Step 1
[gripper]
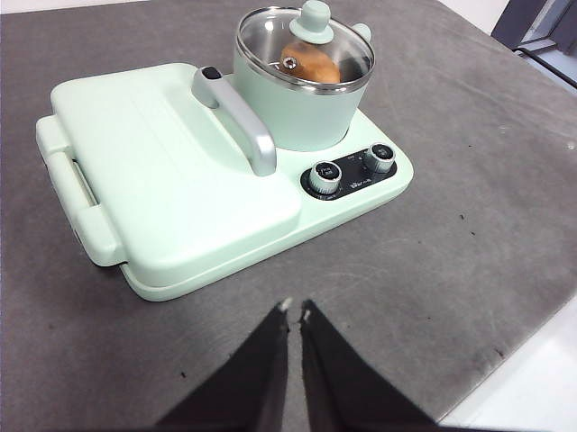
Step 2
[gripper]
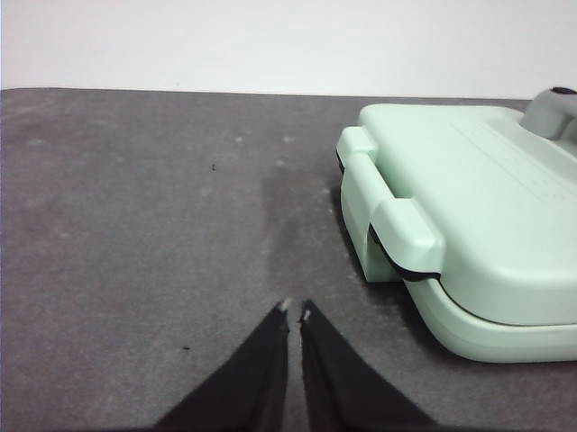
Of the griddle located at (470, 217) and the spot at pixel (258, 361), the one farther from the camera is the griddle located at (470, 217).
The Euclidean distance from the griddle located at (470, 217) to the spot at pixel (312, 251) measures 5 inches.
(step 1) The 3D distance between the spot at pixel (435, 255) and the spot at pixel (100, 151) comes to 15 inches.
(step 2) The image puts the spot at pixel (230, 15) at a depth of 25 inches.
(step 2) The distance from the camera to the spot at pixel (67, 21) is 24 inches.
